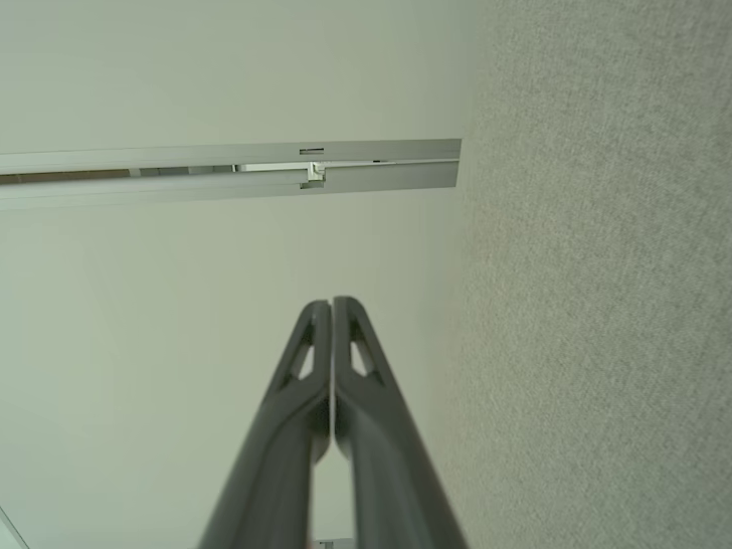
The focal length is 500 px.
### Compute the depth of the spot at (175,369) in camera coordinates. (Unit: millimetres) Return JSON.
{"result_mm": 868}

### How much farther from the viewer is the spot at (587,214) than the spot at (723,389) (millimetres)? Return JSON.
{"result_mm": 65}

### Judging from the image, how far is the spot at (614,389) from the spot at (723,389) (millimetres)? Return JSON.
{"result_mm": 54}

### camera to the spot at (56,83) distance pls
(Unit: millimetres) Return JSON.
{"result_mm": 602}

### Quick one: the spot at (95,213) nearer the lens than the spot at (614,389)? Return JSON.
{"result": false}

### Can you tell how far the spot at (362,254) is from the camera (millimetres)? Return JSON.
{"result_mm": 808}

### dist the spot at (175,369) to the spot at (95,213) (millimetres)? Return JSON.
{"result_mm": 321}

